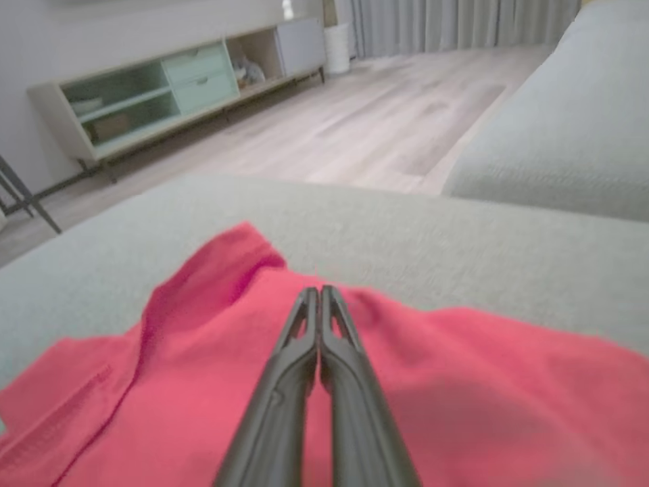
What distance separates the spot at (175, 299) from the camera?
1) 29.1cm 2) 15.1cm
2) 15.1cm
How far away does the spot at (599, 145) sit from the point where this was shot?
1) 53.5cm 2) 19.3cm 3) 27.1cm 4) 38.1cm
4) 38.1cm
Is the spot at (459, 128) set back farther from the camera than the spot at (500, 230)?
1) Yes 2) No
1) Yes
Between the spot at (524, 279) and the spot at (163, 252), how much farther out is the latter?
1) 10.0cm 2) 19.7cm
1) 10.0cm
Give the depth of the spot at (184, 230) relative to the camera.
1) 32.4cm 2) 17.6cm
1) 32.4cm
